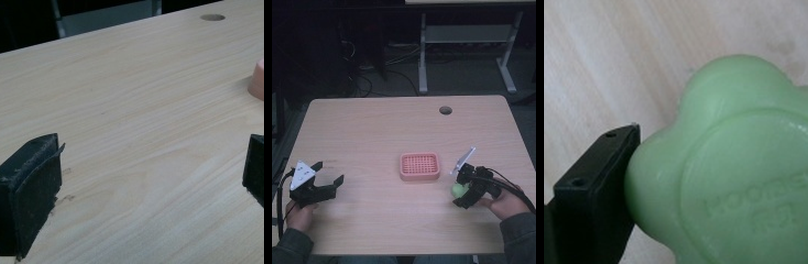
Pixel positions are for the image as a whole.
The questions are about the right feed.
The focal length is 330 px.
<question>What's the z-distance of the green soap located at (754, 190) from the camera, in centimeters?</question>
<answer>It's roughly 6.6cm from the lens.</answer>
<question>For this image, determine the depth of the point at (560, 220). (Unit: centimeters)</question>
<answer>Around 7.0cm.</answer>
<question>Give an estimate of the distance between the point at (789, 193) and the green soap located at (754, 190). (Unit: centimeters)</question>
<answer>It comes to 0.7cm.</answer>
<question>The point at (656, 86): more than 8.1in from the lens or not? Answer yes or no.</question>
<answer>no</answer>
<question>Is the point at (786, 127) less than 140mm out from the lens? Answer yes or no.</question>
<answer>yes</answer>
